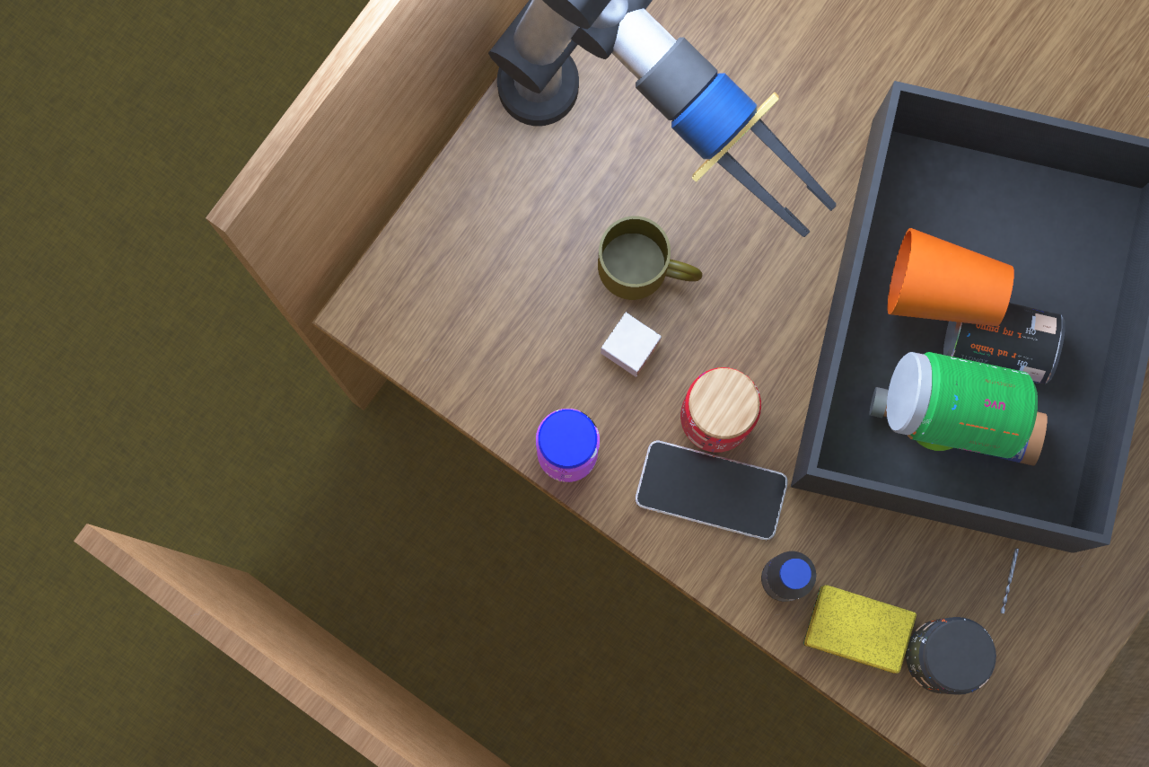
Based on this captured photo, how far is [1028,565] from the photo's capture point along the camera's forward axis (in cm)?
248.9

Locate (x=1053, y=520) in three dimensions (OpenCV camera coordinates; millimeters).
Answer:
(496, 142, 2491)

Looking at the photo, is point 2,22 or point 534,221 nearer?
point 534,221

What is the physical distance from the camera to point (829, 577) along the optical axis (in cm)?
248.6

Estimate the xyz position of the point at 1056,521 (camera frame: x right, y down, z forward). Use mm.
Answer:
(500, 143, 2491)

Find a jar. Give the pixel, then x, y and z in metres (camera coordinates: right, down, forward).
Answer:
(720, 409), at (0.144, 0.026, 2.378)

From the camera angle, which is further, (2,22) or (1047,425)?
(2,22)

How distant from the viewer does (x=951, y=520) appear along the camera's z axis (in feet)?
8.03

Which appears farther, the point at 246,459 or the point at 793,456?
the point at 246,459

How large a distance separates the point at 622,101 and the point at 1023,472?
1.879 ft

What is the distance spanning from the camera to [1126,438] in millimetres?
2334

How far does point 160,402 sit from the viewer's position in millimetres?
3379

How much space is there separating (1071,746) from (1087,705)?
9.5 centimetres

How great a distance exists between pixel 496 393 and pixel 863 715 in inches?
19.80

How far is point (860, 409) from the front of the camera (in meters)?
2.50

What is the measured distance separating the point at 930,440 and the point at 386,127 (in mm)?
604

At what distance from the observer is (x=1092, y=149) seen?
2425 mm

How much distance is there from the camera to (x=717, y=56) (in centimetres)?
255.1

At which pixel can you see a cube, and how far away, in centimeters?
(630, 344), 246.9 centimeters
